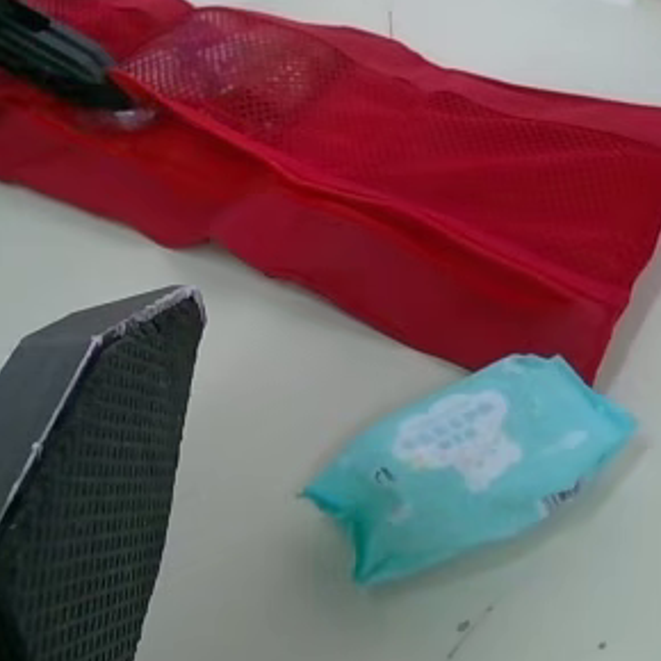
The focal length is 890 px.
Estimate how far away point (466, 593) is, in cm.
25.2
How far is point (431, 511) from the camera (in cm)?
26.0
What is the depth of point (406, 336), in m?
0.330
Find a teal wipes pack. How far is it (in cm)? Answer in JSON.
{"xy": [470, 466], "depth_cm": 26.9}
